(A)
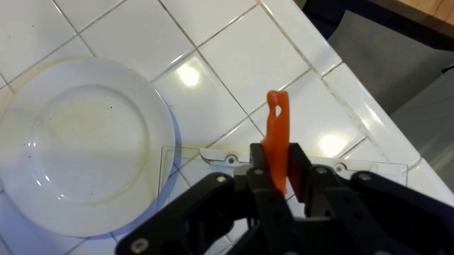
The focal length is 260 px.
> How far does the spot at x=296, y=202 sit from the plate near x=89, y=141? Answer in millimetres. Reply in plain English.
A string stretched from the plate near x=89, y=141 to the spot at x=296, y=202 would measure 267 millimetres.
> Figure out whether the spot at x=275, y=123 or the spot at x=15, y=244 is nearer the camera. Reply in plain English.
Looking at the spot at x=15, y=244 and the spot at x=275, y=123, the camera sits closer to the spot at x=275, y=123.
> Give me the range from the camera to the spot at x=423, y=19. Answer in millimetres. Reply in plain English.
The camera is separated from the spot at x=423, y=19 by 487 millimetres.
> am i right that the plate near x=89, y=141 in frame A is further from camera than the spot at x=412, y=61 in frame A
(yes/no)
No
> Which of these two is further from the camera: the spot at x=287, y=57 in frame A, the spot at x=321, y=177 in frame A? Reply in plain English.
As for the spot at x=287, y=57 in frame A and the spot at x=321, y=177 in frame A, the farther away is the spot at x=287, y=57 in frame A.
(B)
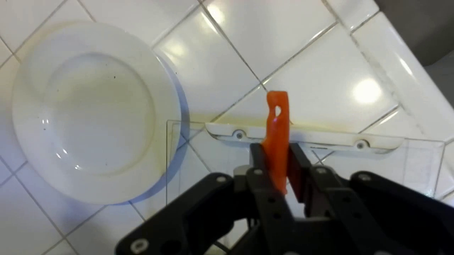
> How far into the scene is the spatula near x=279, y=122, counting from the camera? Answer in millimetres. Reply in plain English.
Seen from the camera, the spatula near x=279, y=122 lies at a depth of 159 millimetres.
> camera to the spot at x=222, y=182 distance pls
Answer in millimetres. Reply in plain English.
The distance from the camera to the spot at x=222, y=182 is 117 millimetres.
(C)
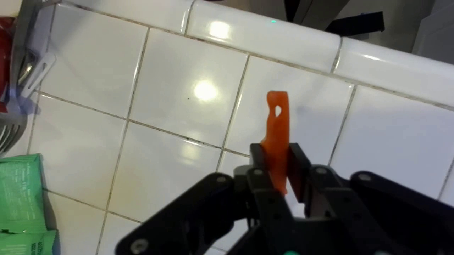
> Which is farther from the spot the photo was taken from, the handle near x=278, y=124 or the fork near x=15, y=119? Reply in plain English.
Comparing the fork near x=15, y=119 and the handle near x=278, y=124, the more distant object is the fork.
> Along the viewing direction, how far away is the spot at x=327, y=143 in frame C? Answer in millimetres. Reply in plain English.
Seen from the camera, the spot at x=327, y=143 in frame C lies at a depth of 268 millimetres.
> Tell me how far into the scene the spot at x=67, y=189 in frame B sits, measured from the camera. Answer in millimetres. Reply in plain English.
The spot at x=67, y=189 in frame B lies at roughly 323 millimetres from the camera.
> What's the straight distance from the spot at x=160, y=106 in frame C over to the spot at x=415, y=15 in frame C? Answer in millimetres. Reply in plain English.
Taking depth into account, the spot at x=160, y=106 in frame C and the spot at x=415, y=15 in frame C are 1257 millimetres apart.
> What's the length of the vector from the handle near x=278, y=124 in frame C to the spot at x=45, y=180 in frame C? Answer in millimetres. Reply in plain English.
The direct distance between the handle near x=278, y=124 in frame C and the spot at x=45, y=180 in frame C works out to 303 millimetres.
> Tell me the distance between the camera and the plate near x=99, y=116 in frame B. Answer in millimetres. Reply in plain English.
Measured from the camera, the plate near x=99, y=116 in frame B is 317 millimetres away.
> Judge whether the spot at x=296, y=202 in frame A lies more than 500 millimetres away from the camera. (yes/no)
No
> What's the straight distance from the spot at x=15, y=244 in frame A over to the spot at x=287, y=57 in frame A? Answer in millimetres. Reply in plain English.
The vector from the spot at x=15, y=244 in frame A to the spot at x=287, y=57 in frame A has a length of 413 millimetres.
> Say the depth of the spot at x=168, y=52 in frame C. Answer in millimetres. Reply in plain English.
As far as I can tell, the spot at x=168, y=52 in frame C is 280 millimetres from the camera.
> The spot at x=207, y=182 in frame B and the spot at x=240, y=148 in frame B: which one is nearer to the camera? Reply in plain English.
Depth-wise, of the spot at x=207, y=182 in frame B and the spot at x=240, y=148 in frame B, the nearer is the spot at x=207, y=182 in frame B.
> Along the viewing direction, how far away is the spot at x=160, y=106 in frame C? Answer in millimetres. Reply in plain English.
The distance between the lens and the spot at x=160, y=106 in frame C is 286 millimetres.
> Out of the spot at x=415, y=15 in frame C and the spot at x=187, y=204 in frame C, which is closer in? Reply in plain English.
Weighing the spot at x=415, y=15 in frame C against the spot at x=187, y=204 in frame C for camera distance, the nearer is the spot at x=187, y=204 in frame C.
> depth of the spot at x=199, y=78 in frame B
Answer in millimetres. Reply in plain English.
The spot at x=199, y=78 in frame B sits 305 millimetres from the camera.
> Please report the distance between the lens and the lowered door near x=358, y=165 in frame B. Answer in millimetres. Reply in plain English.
The depth at the lowered door near x=358, y=165 in frame B is 294 millimetres.
